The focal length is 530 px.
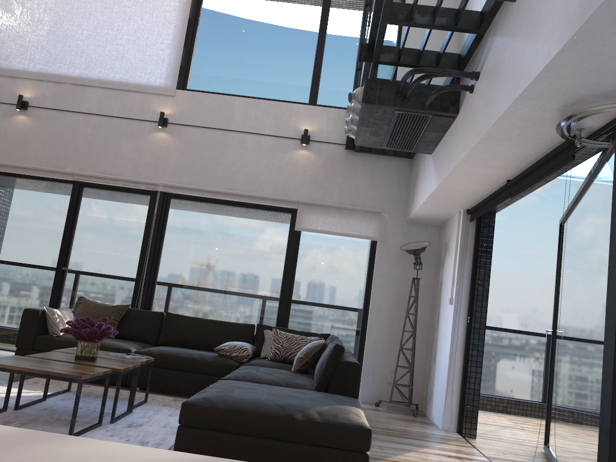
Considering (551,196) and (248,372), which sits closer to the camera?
(248,372)

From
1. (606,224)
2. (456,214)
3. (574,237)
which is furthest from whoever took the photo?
(456,214)

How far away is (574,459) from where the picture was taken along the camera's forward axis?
324 centimetres

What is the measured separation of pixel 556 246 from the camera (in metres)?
40.0

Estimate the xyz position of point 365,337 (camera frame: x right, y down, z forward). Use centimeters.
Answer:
(64, 110, 597)

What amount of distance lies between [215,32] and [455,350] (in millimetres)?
4658

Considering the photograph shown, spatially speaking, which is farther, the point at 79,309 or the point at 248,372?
the point at 79,309

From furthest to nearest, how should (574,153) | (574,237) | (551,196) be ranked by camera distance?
(551,196)
(574,237)
(574,153)

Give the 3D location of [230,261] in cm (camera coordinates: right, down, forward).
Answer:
(-90, 26, 617)

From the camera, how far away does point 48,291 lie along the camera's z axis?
20.2 ft

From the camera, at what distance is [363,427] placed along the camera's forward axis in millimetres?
2722

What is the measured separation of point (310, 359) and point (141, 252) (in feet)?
8.91

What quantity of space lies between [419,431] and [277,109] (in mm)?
3866

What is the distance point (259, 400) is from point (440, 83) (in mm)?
3061

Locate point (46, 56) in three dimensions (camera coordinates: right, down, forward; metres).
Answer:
(-3.19, -2.23, 6.49)

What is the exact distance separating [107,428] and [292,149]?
383 centimetres

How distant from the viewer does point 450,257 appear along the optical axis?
17.6 feet

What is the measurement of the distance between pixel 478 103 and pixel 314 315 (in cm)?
334

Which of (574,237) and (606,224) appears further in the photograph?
(574,237)

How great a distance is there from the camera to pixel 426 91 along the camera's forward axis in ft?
13.0

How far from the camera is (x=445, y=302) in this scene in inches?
210

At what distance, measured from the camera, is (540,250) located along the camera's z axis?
40.4 metres

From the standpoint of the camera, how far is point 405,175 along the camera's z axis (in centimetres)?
618
